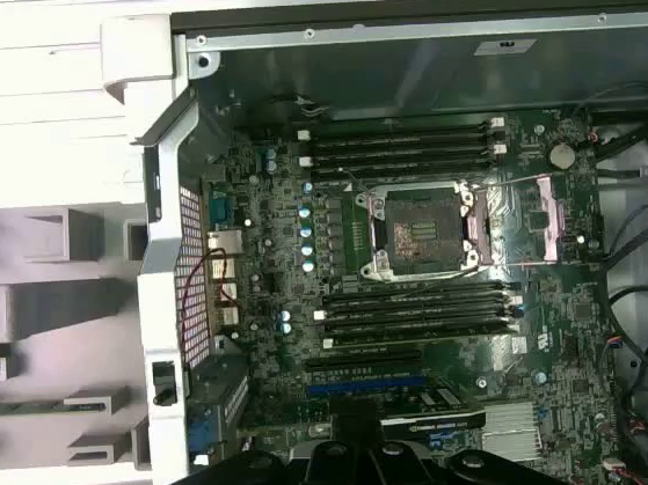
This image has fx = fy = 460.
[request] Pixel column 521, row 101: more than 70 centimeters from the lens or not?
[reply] no
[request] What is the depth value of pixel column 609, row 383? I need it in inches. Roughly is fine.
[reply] Its depth is about 14 inches.
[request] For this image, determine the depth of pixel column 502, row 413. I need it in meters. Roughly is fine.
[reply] Roughly 0.35 meters from the viewpoint.
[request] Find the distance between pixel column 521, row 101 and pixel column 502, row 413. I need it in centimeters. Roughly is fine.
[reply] My estimate is 24 centimeters.
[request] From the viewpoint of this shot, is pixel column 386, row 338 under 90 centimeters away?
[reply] yes
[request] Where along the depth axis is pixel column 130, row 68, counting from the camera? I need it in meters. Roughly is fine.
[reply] Estimated at 0.21 meters.
